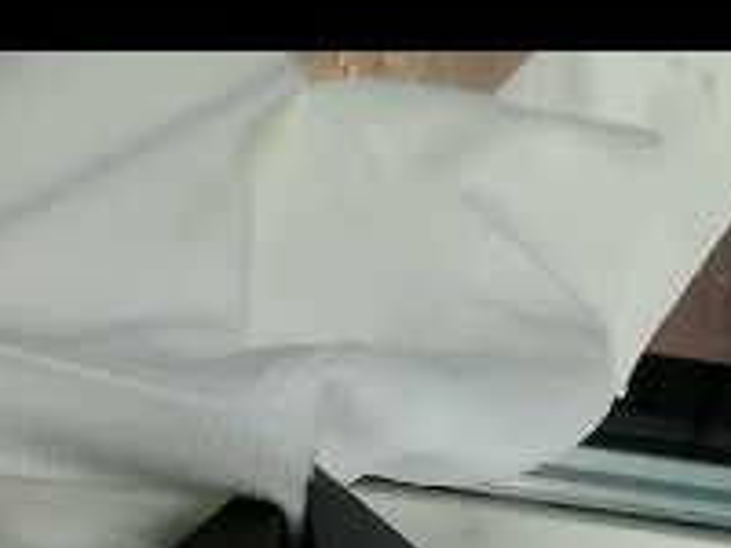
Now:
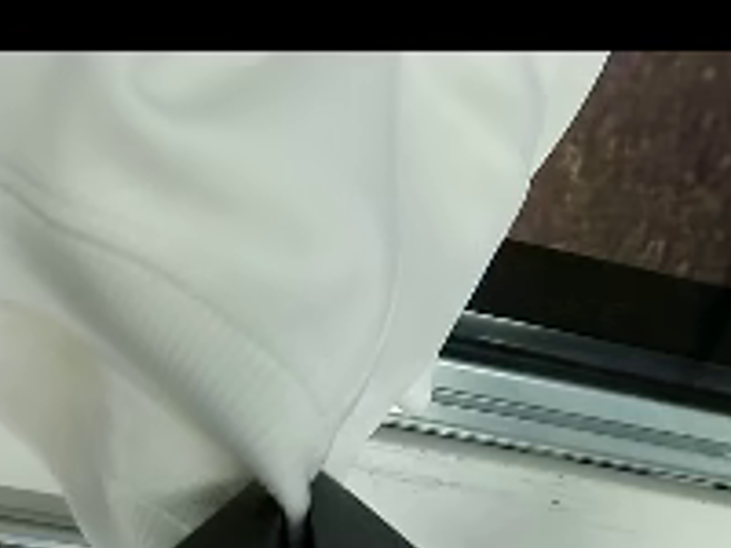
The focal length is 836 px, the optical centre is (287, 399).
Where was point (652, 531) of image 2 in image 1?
out of view
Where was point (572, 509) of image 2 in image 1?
[487, 537]
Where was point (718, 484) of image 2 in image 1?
[610, 507]
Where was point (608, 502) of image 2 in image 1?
[517, 528]
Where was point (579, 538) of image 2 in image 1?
out of view
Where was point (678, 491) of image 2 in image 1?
[576, 515]
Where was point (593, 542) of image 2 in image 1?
out of view
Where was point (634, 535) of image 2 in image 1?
out of view
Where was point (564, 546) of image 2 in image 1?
out of view
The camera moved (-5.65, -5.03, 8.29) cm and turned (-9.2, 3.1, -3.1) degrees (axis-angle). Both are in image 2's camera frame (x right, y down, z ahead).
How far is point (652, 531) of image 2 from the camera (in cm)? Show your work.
In image 1: out of view, so can't triangulate
Estimated depth ≈ 43.6 cm
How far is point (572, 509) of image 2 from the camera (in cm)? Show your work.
In image 1: (487, 537)
Lens distortion: small
With the camera's turn undone = (487, 537) rotated by (9.2, -3.1, 3.1) degrees = (433, 410)
Shift in x = 433 - 572 = -139 px
Pixels from centre = 433 - 287 = 146 px
Depth = (focal length × move right - pixels from centre × move ahead) / shift = (836 × (-5.65) - 146 × 8.29) / (-139) = (-4723.4 - 1210.34) / (-139) = -5933.74 / (-139) = 42.7 cm
